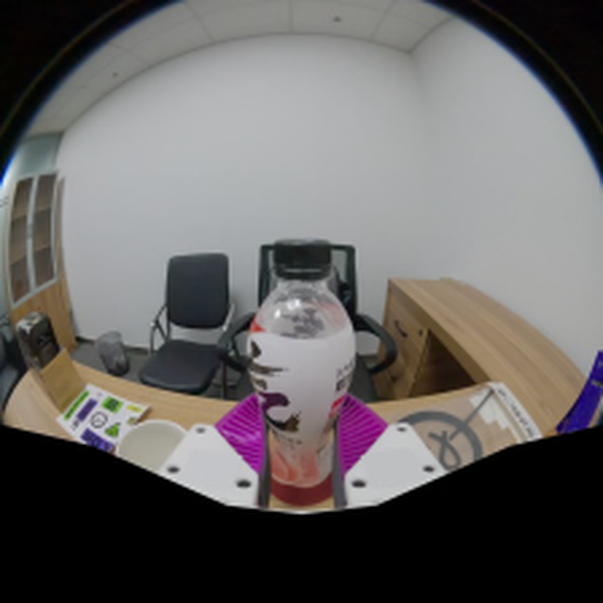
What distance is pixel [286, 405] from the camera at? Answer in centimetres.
10.1 centimetres
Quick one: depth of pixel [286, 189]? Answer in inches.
48.7 inches
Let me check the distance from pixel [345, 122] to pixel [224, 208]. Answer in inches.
35.7 inches
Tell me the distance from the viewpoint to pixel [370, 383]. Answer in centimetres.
77.2 centimetres
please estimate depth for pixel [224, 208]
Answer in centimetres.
126.7 centimetres
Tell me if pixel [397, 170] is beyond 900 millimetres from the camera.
Yes
